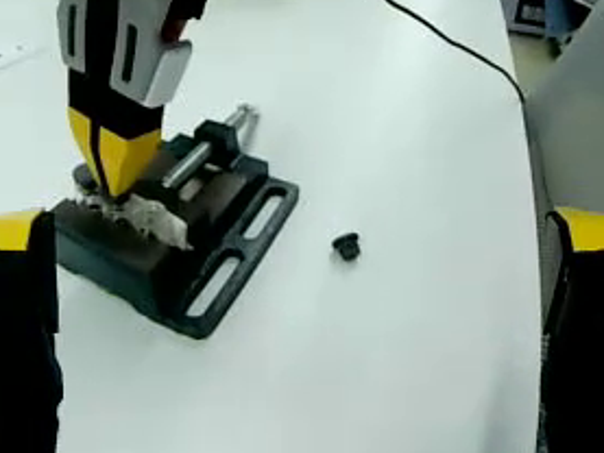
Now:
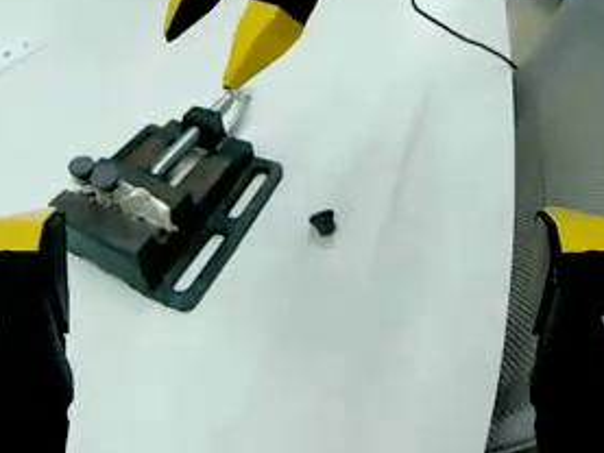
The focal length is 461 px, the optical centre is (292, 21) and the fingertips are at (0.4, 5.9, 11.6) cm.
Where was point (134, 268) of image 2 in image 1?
[144, 290]
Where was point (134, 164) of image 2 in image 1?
[143, 176]
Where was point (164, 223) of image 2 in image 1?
[178, 241]
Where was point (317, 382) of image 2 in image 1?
[337, 414]
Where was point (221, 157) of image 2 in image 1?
[236, 175]
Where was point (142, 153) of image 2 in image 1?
[152, 166]
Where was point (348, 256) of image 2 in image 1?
[372, 283]
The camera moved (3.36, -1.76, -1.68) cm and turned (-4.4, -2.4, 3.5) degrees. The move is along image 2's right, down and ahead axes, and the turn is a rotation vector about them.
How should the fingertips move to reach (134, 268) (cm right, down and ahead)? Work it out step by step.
In image 1: (144, 290)
Lens distortion: too large to triangulate
Depth ≈ 23.4 cm
Right of the camera ≈ -9.4 cm
Down from the camera ≈ 14.8 cm
From the fingertips = (right, down, depth) − fingertips = (-9.4, 14.8, 23.4) − (0.4, 5.9, 11.6) = (-9.8, 8.9, 11.8) cm
Would the fingertips close on that exact spot? no
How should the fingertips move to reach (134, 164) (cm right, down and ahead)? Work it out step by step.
In image 1: (143, 176)
Lens distortion: large, but it has little effect on this depth
Without the rotation = (143, 176) rotated by (4.4, 2.4, -3.5) degrees = (175, 144)
Disparity in x = 175 − 134 = 41 px
Pixels from centre = 175 − 292 = -117 px
Depth = (focal length × move right − pixels from centre × move ahead) / disparity = (461 × 3.36 − (-117) × (-1.68)) / 41 = (1548.96 − 196.56) / 41 = 1352.4 / 41 = 33.0 cm
Right of the camera ≈ -12.2 cm
Down from the camera ≈ 11.1 cm
From the fingertips = (right, down, depth) − fingertips = (-12.2, 11.1, 33.0) − (0.4, 5.9, 11.6) = (-12.6, 5.2, 21.4) cm
Would the fingertips close on that exact spot? no
